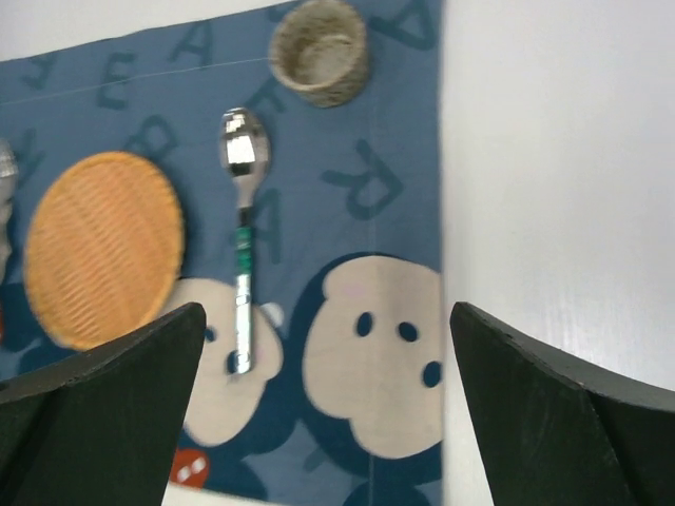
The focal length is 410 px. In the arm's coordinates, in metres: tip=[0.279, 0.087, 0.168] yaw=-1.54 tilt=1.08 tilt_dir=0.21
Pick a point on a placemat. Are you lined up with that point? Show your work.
Placemat: at (339, 424)
Going straight down, the gripper lands at: (398, 322)
Error right in the image: about -0.045 m
Error up in the image: about -0.073 m
Image right, in the arm's axes = (cos(yaw), sin(yaw)) = (cos(-1.54), sin(-1.54)) = (0.031, -1.000)
Image up, in the arm's axes = (-sin(yaw), cos(yaw)) = (1.000, 0.031)
Move = error right * image right + error up * image up = -0.045 * (0.031, -1.000) + (-0.073) * (1.000, 0.031) = (-0.074, 0.043) m
New position = tip + move = (0.279, 0.087) + (-0.074, 0.043) = (0.205, 0.130) m
Length of the move = sqrt((-0.074)^2 + 0.043^2) = 0.086 m
Lined up (within 0.02 m)? 0.086 >= 0.02, so no
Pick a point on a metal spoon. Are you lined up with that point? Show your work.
Metal spoon: at (245, 144)
Going straight down, the gripper lands at: (398, 322)
Error right in the image: about -0.116 m
Error up in the image: about 0.141 m
Image right, in the arm's axes = (cos(yaw), sin(yaw)) = (cos(-1.54), sin(-1.54)) = (0.031, -1.000)
Image up, in the arm's axes = (-sin(yaw), cos(yaw)) = (1.000, 0.031)
Move = error right * image right + error up * image up = -0.116 * (0.031, -1.000) + 0.141 * (1.000, 0.031) = (0.137, 0.120) m
New position = tip + move = (0.279, 0.087) + (0.137, 0.120) = (0.416, 0.207) m
Length of the move = sqrt(0.137^2 + 0.120^2) = 0.182 m
Lined up (within 0.02 m)? 0.182 >= 0.02, so no
